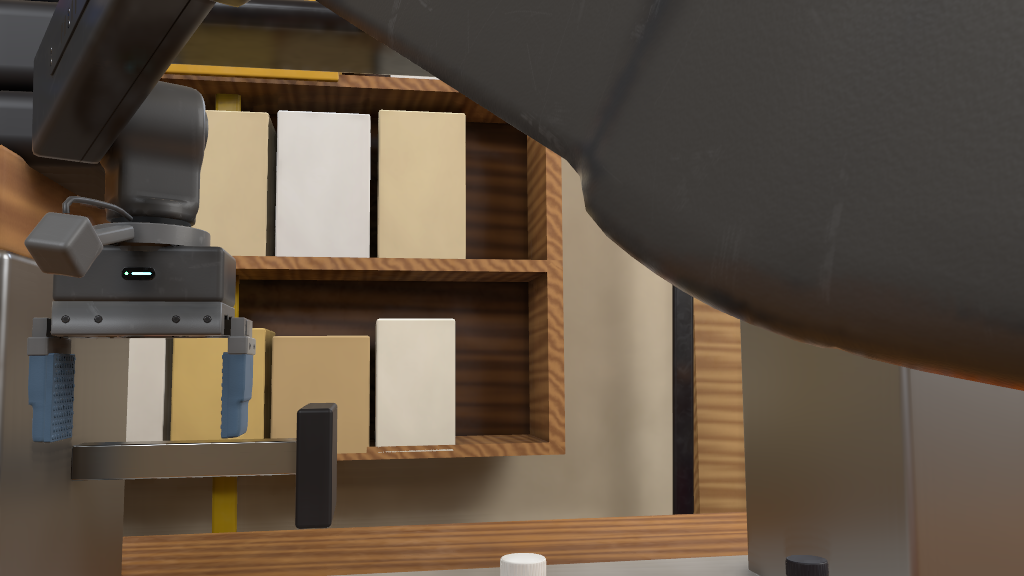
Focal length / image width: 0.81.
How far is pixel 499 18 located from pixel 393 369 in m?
1.921

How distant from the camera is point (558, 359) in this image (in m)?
2.076

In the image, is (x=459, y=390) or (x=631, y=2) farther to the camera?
(x=459, y=390)

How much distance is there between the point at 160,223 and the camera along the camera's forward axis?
1.664 ft

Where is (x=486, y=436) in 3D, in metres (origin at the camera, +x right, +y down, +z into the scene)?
(-0.068, 0.397, 2.243)

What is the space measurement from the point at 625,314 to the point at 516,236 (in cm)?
44.2

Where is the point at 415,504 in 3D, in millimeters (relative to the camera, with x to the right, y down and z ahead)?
(-273, 614, 2375)

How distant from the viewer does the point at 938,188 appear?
0.067m

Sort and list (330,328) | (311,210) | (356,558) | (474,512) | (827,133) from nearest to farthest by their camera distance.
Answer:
(827,133) → (356,558) → (311,210) → (330,328) → (474,512)

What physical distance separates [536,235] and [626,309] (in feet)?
1.517

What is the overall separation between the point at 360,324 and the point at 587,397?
712mm

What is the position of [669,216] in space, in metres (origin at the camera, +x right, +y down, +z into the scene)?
(0.016, -0.007, 0.088)

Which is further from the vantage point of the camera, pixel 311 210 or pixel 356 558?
pixel 311 210

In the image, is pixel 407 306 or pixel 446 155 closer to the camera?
pixel 446 155

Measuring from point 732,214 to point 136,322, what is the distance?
0.480m

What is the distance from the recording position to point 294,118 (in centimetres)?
202.1

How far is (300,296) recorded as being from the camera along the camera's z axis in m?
2.228

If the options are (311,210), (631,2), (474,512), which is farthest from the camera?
(474,512)

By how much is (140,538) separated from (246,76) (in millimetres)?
1147

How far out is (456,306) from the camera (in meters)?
2.296

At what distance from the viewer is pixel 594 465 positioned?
2473 mm

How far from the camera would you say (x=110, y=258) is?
0.495 meters

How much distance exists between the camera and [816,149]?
0.075m
